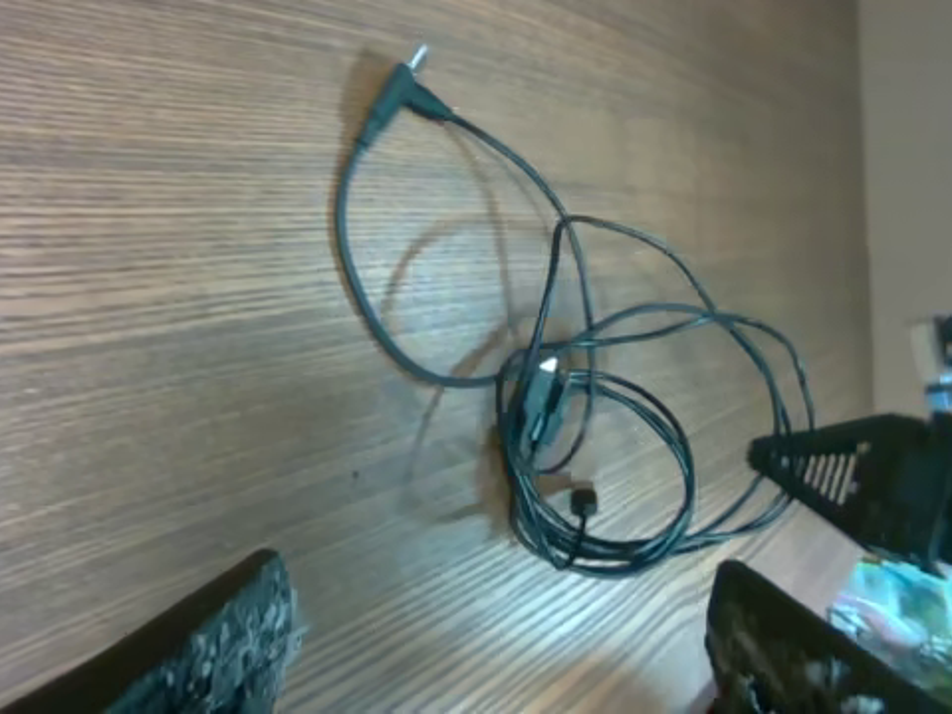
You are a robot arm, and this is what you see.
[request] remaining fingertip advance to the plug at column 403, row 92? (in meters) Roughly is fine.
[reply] Still 0.23 meters.
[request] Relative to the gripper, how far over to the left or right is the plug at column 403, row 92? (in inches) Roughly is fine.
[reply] Approximately 2 inches left.
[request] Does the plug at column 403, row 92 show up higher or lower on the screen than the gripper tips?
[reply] In the shot, the plug at column 403, row 92 appears higher than the gripper tips.
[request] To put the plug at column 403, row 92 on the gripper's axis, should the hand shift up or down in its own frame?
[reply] You'd move up.
